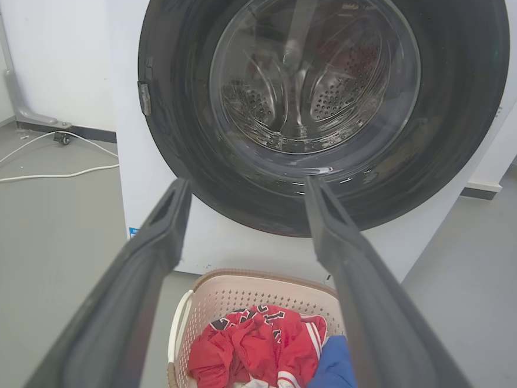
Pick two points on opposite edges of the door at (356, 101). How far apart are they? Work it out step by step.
Physical size ≈ 49.3 cm
Edges: (140, 101), (500, 101)
Apparent size = 500 - 140 = 360 px
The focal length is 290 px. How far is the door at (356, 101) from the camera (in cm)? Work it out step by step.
Depth = focal length · physical size / apparent size = 290 · 49.3 / 360 = 39.7 cm
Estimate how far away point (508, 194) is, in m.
1.26
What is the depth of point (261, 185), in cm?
49.9
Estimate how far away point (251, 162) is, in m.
0.51
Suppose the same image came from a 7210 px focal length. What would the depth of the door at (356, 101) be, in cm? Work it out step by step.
Depth = focal length · physical size / apparent size = 7210 · 49.3 / 360 = 987.4 cm
